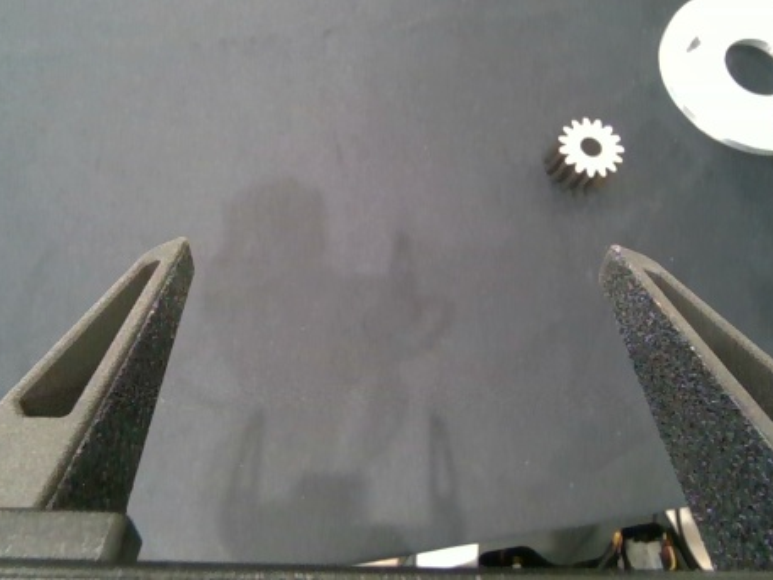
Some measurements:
Looking at the gear at (586, 156), how wide is it? Give it in millimetres. Roughly is fine.
40 mm

From the camera, how far is the gear at (586, 156)? Give it in millimetres. Roughly is fine.
352 mm

